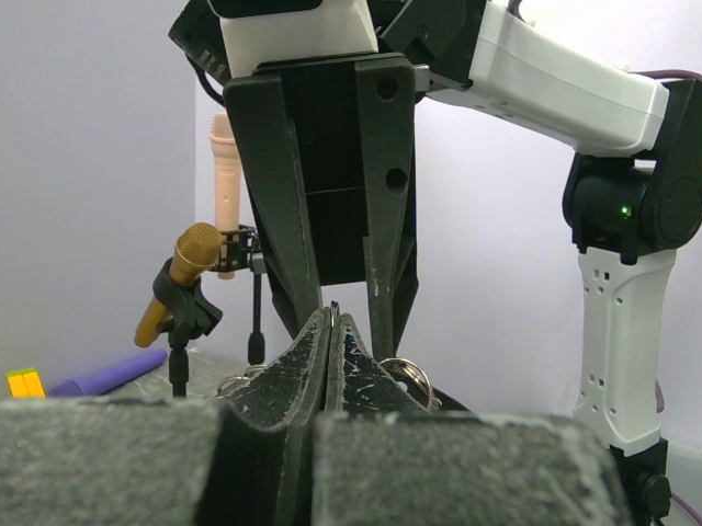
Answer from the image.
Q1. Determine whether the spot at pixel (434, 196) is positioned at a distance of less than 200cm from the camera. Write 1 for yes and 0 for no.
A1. 1

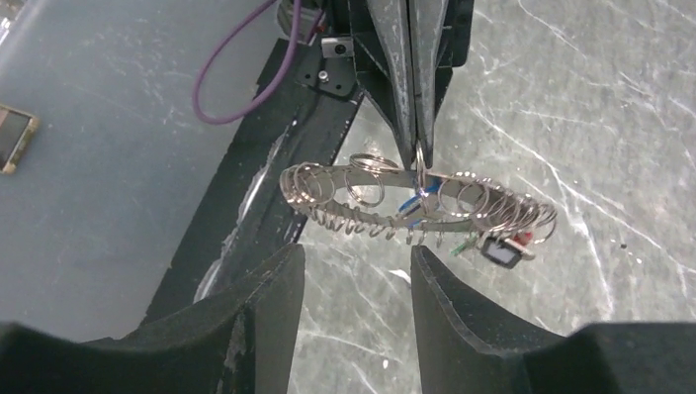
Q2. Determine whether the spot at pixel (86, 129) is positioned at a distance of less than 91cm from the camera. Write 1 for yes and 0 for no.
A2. 1

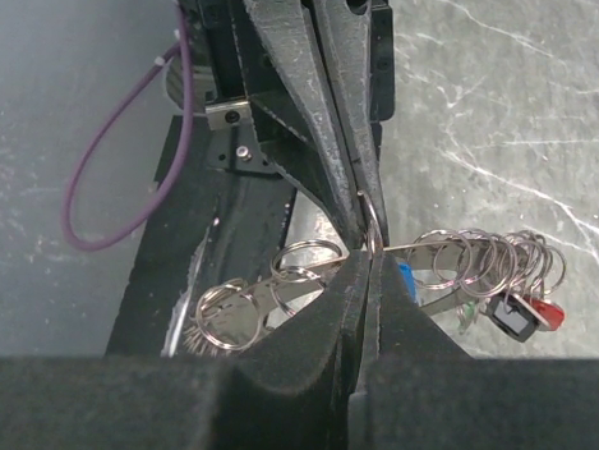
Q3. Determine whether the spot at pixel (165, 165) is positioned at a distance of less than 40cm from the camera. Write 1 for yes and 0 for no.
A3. 0

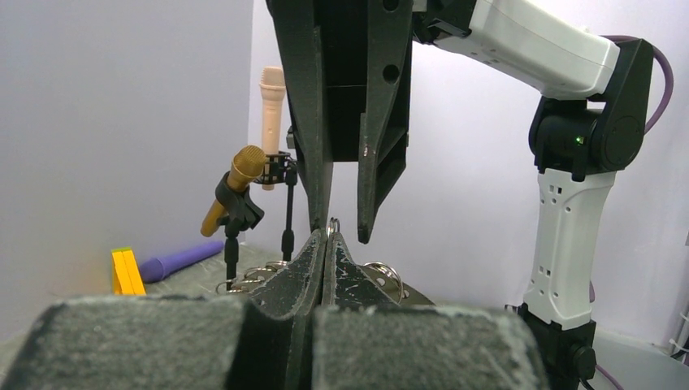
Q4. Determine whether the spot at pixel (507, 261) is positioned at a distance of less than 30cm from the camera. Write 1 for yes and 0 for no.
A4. 0

